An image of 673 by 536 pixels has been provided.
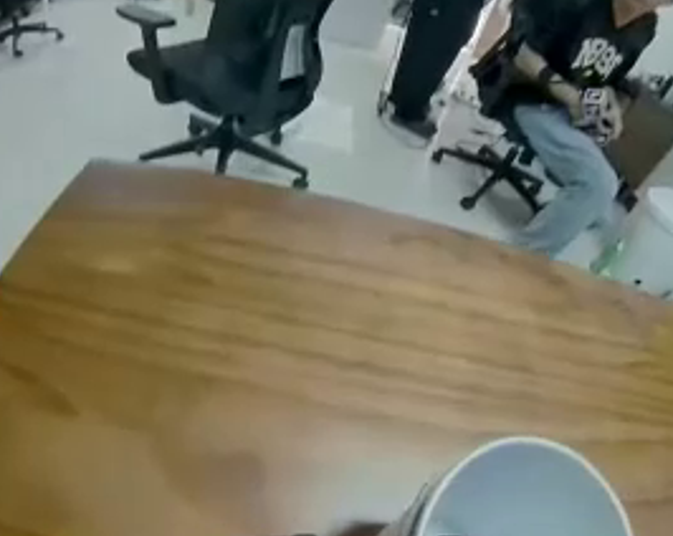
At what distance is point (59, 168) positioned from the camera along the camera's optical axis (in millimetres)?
1434

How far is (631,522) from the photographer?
16.5 cm

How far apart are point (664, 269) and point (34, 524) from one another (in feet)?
7.126

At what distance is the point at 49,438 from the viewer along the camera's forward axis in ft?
0.500

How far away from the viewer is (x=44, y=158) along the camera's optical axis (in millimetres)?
1466

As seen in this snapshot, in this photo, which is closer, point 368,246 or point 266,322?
point 266,322

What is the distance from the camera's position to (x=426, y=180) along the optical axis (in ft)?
6.076

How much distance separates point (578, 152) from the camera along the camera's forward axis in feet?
4.082

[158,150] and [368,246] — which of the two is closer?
[368,246]

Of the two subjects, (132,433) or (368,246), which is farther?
(368,246)

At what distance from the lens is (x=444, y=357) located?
0.229 m

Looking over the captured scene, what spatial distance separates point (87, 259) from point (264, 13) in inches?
39.45

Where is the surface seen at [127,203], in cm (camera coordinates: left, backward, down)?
(15.5, -27.5, -5.2)

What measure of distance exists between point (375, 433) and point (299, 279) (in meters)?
0.111

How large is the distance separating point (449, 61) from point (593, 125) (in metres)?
0.992

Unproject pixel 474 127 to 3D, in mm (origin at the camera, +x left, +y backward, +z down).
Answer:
(-867, -2384, -931)

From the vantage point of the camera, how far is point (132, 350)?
7.66 inches

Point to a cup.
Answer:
(535, 499)
